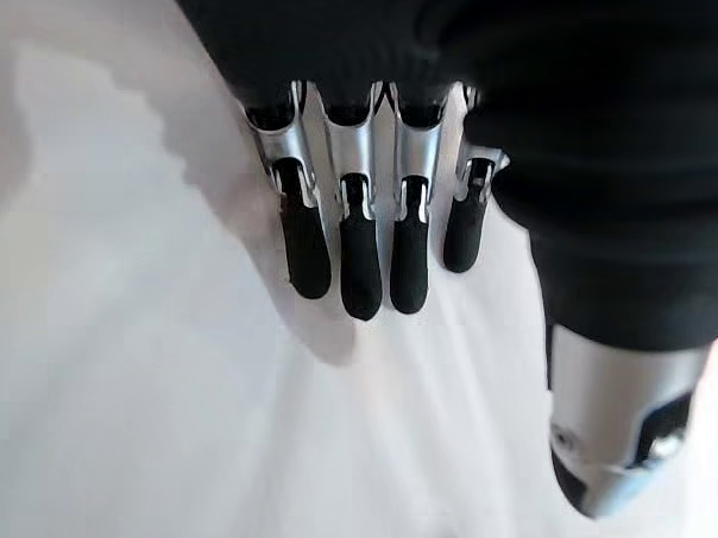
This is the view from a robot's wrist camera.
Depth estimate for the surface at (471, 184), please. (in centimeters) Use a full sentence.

The estimated depth of the surface at (471, 184) from the camera is 14.4 cm.

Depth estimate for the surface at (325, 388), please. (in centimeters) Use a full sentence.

The estimated depth of the surface at (325, 388) from the camera is 14.5 cm.

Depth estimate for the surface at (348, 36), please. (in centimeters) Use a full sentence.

The estimated depth of the surface at (348, 36) from the camera is 6.4 cm.

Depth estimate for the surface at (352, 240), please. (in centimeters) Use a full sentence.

The estimated depth of the surface at (352, 240) from the camera is 14.2 cm.

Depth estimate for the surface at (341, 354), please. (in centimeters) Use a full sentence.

The estimated depth of the surface at (341, 354) from the camera is 14.8 cm.

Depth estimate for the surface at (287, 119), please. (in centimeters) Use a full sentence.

The estimated depth of the surface at (287, 119) from the camera is 12.1 cm.

